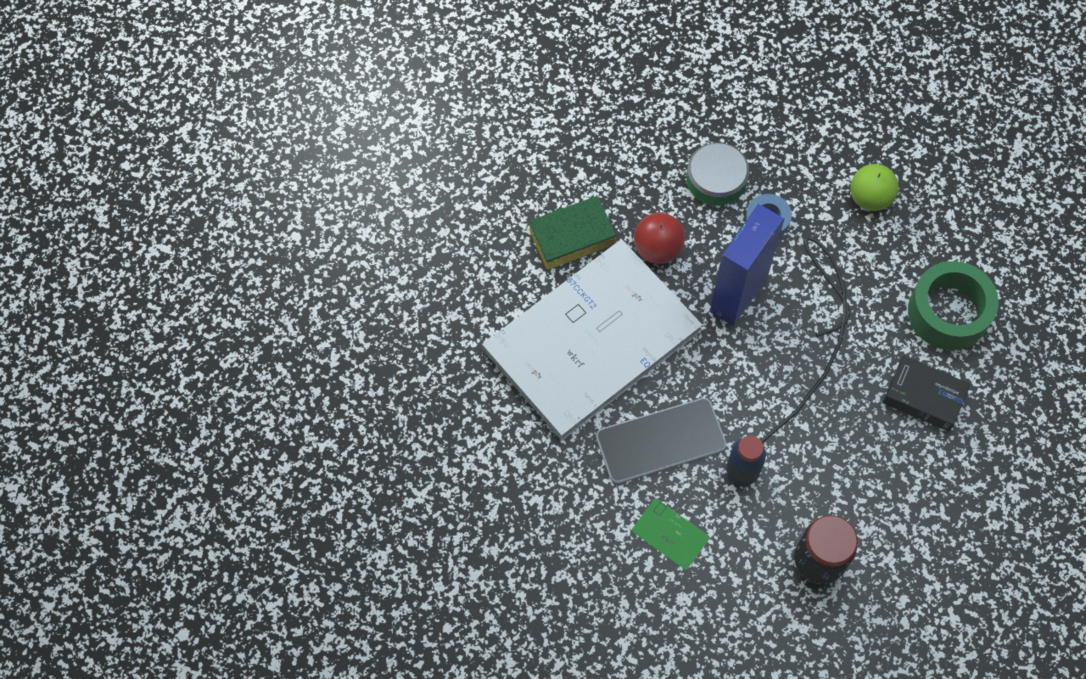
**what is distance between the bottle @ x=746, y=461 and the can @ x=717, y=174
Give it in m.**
0.43 m

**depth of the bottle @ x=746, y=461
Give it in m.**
1.85 m

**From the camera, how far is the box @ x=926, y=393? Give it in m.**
1.93 m

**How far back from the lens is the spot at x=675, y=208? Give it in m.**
2.07 m

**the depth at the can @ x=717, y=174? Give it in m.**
2.05 m

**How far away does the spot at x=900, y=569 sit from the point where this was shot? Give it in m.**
1.87 m

